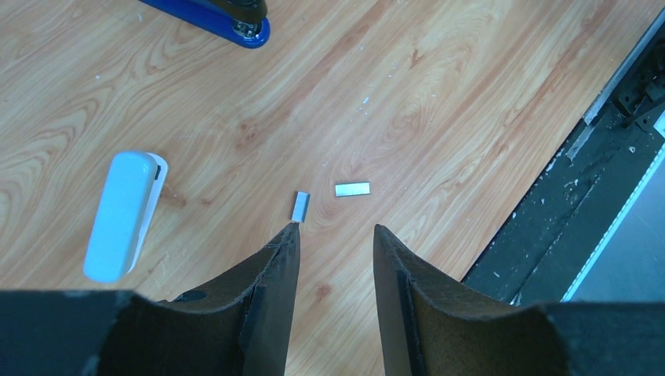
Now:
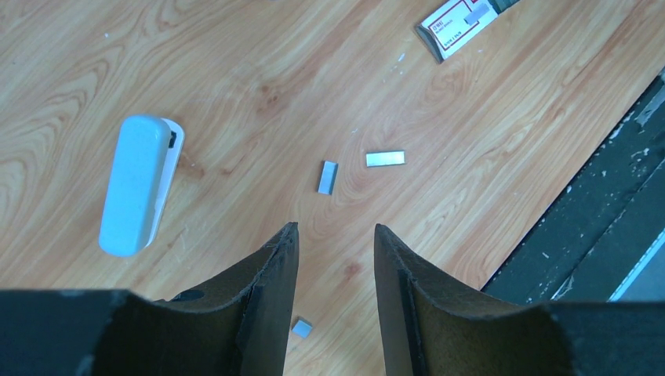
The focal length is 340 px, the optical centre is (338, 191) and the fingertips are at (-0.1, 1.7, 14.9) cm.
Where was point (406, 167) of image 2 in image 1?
[371, 197]
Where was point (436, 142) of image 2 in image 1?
[397, 174]
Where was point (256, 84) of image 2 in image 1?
[235, 122]
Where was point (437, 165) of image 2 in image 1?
[399, 195]
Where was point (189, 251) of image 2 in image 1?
[169, 276]
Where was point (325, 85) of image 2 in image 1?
[298, 124]
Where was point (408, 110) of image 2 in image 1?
[373, 145]
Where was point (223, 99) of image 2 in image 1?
[205, 136]
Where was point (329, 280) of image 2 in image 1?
[302, 302]
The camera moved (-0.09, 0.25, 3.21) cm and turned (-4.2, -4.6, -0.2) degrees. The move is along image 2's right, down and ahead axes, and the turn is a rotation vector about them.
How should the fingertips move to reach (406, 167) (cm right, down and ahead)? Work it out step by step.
Match in image 1: (371, 197)
Lens distortion: small
Without the rotation = (371, 197) rotated by (4.2, 4.6, 0.2) degrees = (399, 172)
Disparity in x = 399 − 406 = -7 px, too small to triangulate
Estimated depth ≈ 31.4 cm
Right of the camera = (x − centre x) × depth ÷ focal length = (406 − 338) × 31.4 ÷ 340 = 6.3 cm
Down from the camera = (y − centre y) × depth ÷ focal length = (167 − 191) × 31.4 ÷ 340 = -2.2 cm
From the fingertips = (right, down, depth) − fingertips = (6.3, -2.2, 31.4) − (-0.1, 1.7, 14.9) = (6.4, -3.9, 16.5) cm
If I closed now, would that point be between the fingertips? no
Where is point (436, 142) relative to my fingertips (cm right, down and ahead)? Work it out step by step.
Match in image 1: (397, 174)
Lens distortion: small
Without the rotation = (397, 174) rotated by (4.2, 4.6, 0.2) degrees = (426, 149)
Disparity in x = 426 − 436 = -10 px
Pixels from centre = 426 − 338 = 88 px
Depth = (focal length × move right − pixels from centre × move ahead) ÷ disparity = (340 × (-0.09) − 88 × 3.21) ÷ (-10) = (-30.6 − 282.48) ÷ (-10) = -313.08 ÷ (-10) = 31.3 cm
Right of the camera = (x − centre x) × depth ÷ focal length = (436 − 338) × 31.3 ÷ 340 = 9.0 cm
Down from the camera = (y − centre y) × depth ÷ focal length = (142 − 191) × 31.3 ÷ 340 = -4.5 cm
From the fingertips = (right, down, depth) − fingertips = (9.0, -4.5, 31.3) − (-0.1, 1.7, 14.9) = (9.1, -6.2, 16.4) cm
If I closed now, would that point be between the fingertips? no
